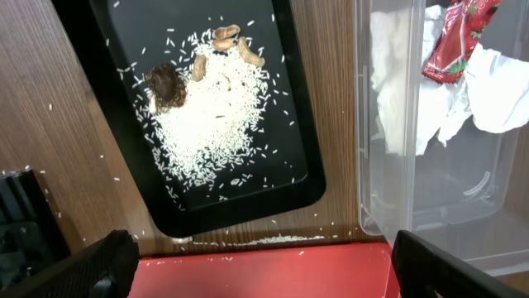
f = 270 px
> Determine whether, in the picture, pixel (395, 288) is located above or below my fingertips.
Below
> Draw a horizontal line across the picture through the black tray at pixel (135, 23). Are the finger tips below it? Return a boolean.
True
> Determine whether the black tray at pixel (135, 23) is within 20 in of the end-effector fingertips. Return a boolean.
True
